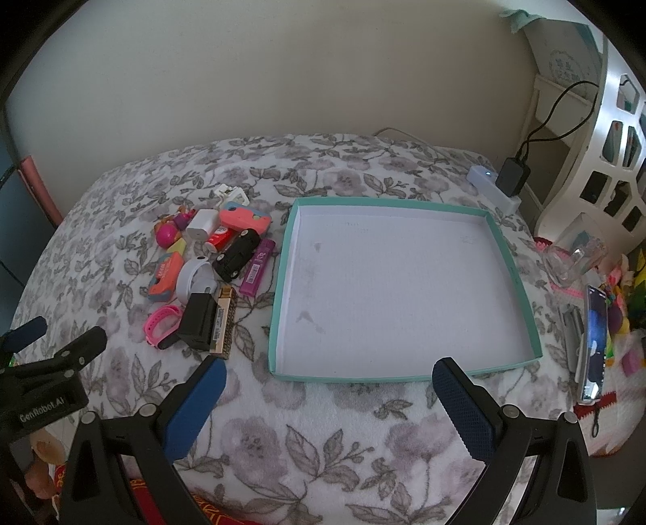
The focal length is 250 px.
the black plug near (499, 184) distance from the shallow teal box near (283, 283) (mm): 408
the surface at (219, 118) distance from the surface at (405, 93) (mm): 471
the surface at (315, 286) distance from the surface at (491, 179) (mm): 390
